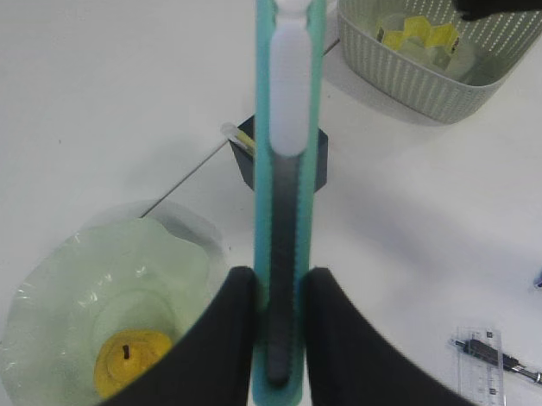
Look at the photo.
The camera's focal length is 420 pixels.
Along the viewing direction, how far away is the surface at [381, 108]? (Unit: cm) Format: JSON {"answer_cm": 54.4}
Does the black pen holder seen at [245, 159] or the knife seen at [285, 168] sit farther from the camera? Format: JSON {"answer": "black pen holder"}
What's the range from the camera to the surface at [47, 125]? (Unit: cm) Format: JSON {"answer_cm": 58.4}
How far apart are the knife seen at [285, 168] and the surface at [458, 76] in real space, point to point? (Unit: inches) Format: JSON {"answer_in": 21.0}
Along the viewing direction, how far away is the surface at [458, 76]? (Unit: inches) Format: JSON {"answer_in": 21.5}
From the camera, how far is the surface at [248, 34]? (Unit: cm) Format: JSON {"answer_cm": 61.1}
